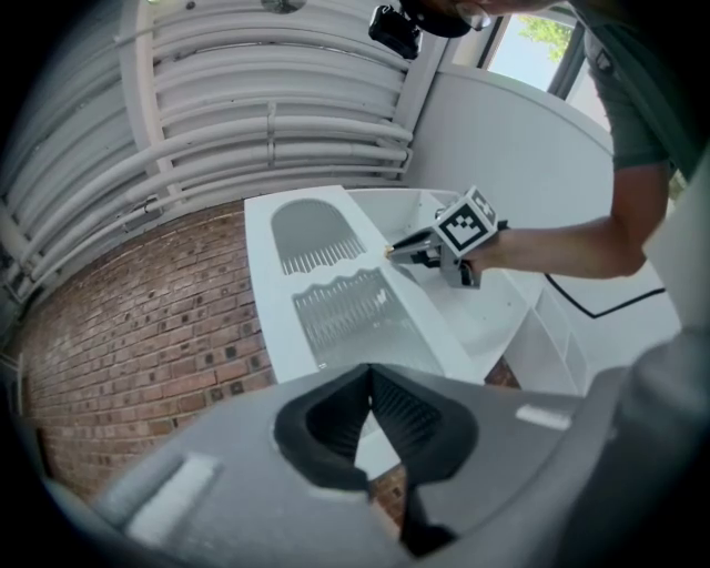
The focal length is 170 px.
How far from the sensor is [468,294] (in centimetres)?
61.7

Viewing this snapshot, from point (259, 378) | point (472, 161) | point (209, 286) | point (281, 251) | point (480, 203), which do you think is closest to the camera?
point (480, 203)

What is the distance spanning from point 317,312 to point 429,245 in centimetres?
22.0

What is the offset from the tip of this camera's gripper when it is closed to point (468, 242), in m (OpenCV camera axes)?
(0.146, -0.110, 0.097)

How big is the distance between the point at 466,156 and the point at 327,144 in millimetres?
928

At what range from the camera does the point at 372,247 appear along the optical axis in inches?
14.65

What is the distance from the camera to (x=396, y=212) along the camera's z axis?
2.341 ft

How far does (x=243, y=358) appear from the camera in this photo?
1.465 ft

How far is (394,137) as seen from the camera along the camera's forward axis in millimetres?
923

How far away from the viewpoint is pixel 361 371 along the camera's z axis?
0.10 meters

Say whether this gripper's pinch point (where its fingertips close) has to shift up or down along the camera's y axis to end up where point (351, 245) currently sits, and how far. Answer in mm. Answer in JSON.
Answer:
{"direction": "up", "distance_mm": 138}

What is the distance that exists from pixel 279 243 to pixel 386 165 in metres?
1.23

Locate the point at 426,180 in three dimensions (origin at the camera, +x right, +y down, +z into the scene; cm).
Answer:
(56.7, -86.4, 122.6)

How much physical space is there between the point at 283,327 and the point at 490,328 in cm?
71.5

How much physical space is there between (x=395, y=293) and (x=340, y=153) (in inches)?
40.21

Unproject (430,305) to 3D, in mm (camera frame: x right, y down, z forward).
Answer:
(142, 46, 315)

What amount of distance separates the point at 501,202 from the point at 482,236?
40.37 inches

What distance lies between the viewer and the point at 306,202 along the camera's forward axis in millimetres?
432

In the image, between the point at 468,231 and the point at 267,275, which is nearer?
the point at 468,231

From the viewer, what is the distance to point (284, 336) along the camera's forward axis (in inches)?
9.13

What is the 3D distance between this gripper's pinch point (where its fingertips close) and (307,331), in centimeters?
18.0

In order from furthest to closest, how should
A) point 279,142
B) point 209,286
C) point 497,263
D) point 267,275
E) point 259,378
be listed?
point 279,142 → point 209,286 → point 259,378 → point 267,275 → point 497,263

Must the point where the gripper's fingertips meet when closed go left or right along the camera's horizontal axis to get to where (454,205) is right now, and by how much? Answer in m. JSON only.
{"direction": "right", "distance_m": 0.118}

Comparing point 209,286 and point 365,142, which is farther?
point 365,142

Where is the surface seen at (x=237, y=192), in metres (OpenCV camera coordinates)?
(-0.753, -0.560, 0.830)

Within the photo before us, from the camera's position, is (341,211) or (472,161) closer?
(341,211)

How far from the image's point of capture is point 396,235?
2.673 ft
